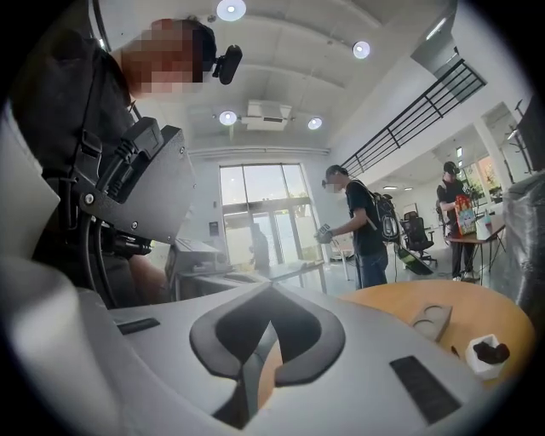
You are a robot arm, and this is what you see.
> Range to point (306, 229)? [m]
6.701 m
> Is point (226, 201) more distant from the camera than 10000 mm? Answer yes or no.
no
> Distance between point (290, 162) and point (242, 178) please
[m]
3.059 m
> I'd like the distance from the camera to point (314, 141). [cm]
732.1 cm
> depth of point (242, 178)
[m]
6.416 m
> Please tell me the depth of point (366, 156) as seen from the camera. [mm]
4784 mm
